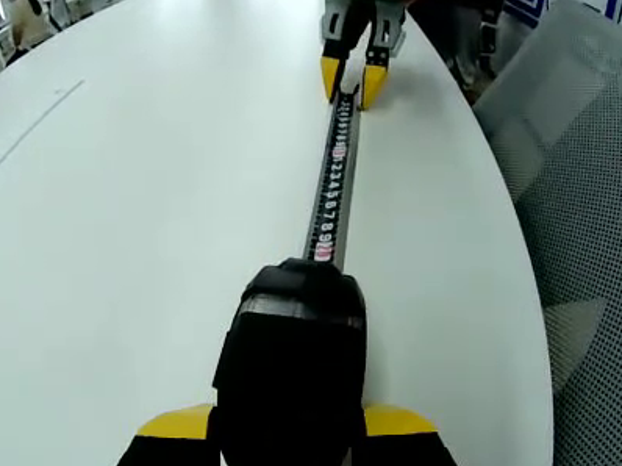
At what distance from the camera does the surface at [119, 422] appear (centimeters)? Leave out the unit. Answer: 14
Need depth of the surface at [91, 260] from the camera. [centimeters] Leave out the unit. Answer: 20
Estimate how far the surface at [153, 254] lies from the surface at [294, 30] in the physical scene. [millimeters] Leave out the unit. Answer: 494
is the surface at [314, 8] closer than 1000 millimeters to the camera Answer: Yes
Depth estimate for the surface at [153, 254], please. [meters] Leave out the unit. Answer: 0.21
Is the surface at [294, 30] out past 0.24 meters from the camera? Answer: Yes
